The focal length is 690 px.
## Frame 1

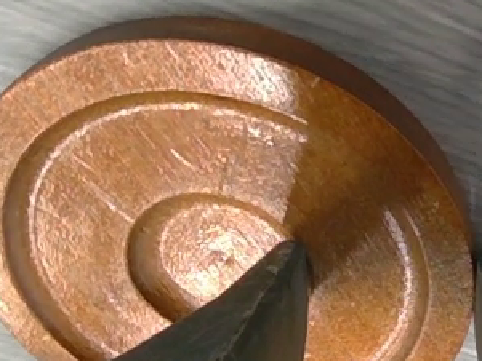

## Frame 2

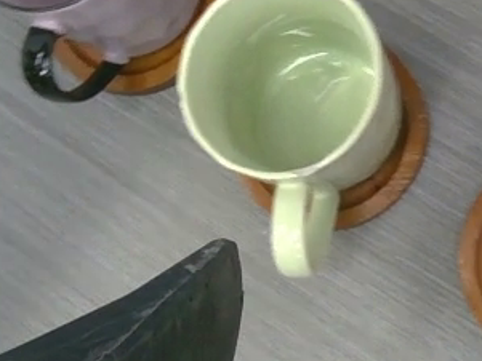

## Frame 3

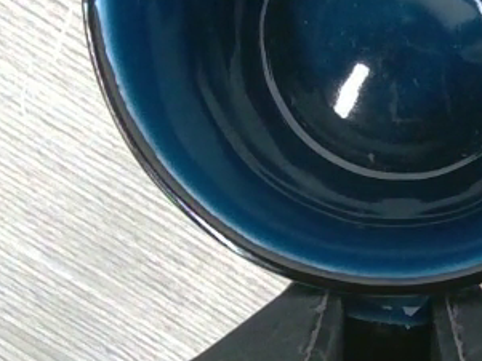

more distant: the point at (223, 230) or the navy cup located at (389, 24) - The navy cup located at (389, 24).
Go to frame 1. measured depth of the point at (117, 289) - 0.166 m.
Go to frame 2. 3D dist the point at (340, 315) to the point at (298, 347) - 0.028 m.
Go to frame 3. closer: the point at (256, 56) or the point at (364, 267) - The point at (364, 267).
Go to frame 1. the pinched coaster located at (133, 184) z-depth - 0.148 m.
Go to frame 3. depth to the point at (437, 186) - 0.131 m.
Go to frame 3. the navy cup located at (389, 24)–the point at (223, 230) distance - 0.054 m.
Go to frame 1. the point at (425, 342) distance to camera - 0.148 m.
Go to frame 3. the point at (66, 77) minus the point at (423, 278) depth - 0.117 m.
